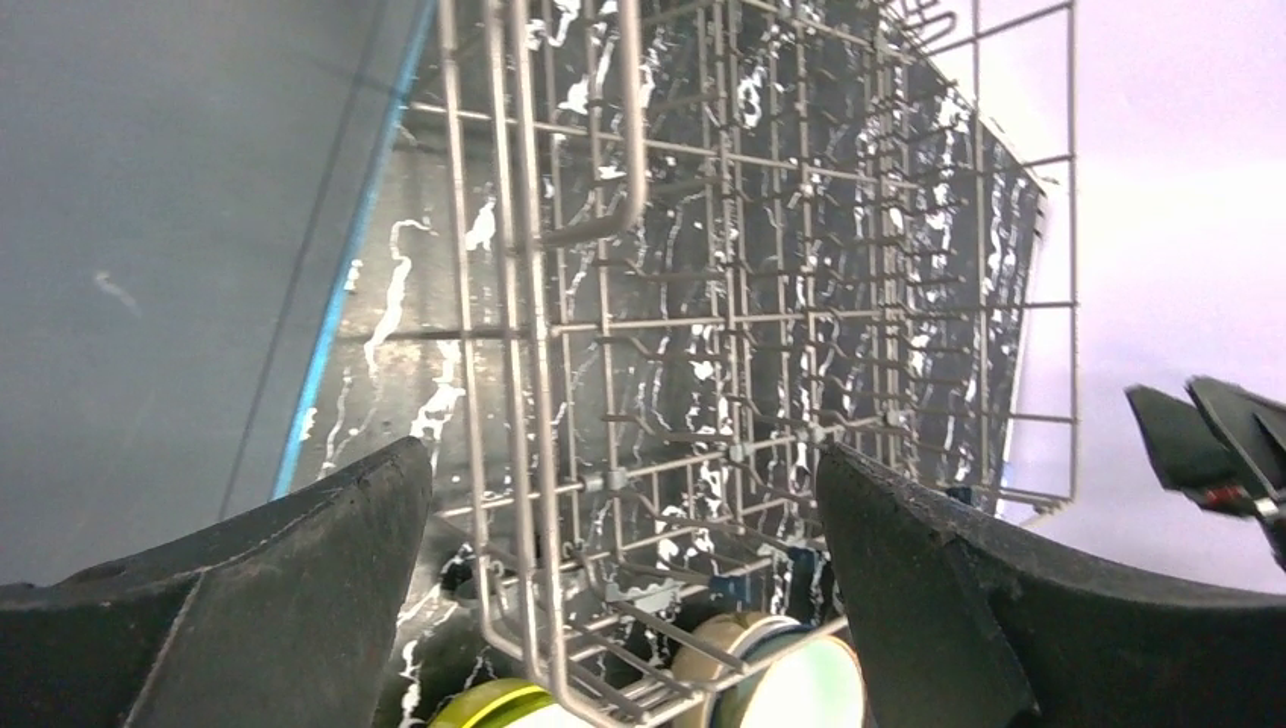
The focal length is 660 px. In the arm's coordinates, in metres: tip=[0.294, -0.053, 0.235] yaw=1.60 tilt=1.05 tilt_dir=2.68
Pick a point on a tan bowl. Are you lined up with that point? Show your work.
Tan bowl: pixel (734, 630)
Where the gripper would land if lowered straight down: (337, 402)
Gap right in the picture ≈ 0.230 m
Gap up in the picture ≈ -0.153 m
Picture right, in the arm's axes = (cos(yaw), sin(yaw)) = (cos(1.60), sin(1.60)) = (-0.029, 1.000)
Picture up, in the arm's axes = (-sin(yaw), cos(yaw)) = (-1.000, -0.029)
Move = gap right · picture right + gap up · picture up = 0.230 · (-0.029, 1.000) + (-0.153) · (-1.000, -0.029) = (0.146, 0.234) m
New position = tip + move = (0.294, -0.053) + (0.146, 0.234) = (0.440, 0.181) m
Distance to move = √(0.146² + 0.234²) = 0.276 m
Lined up (within 0.02 m)? 0.276 ≥ 0.02, so no
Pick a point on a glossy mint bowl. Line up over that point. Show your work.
Glossy mint bowl: pixel (810, 689)
Where the gripper would land if lowered straight down: (337, 402)
Gap right in the picture ≈ 0.269 m
Gap up in the picture ≈ -0.193 m
Picture right, in the arm's axes = (cos(yaw), sin(yaw)) = (cos(1.60), sin(1.60)) = (-0.029, 1.000)
Picture up, in the arm's axes = (-sin(yaw), cos(yaw)) = (-1.000, -0.029)
Move = gap right · picture right + gap up · picture up = 0.269 · (-0.029, 1.000) + (-0.193) · (-1.000, -0.029) = (0.185, 0.275) m
New position = tip + move = (0.294, -0.053) + (0.185, 0.275) = (0.479, 0.222) m
Distance to move = √(0.185² + 0.275²) = 0.331 m
Lined up to begin with (within 0.02 m)? 0.331 ≥ 0.02, so no
